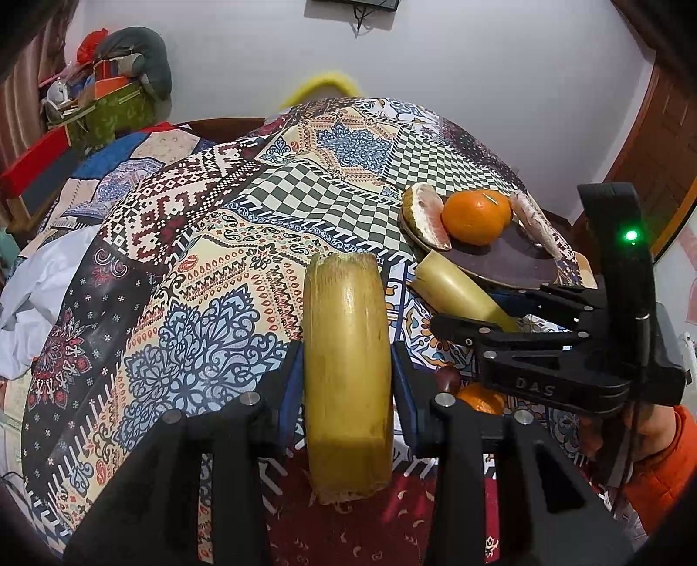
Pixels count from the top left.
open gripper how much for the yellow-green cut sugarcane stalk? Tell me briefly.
Just about 3.4 centimeters.
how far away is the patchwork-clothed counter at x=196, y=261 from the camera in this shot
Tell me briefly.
Somewhere near 16.9 centimeters.
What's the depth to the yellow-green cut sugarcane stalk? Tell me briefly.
Roughly 9.8 centimeters from the viewpoint.
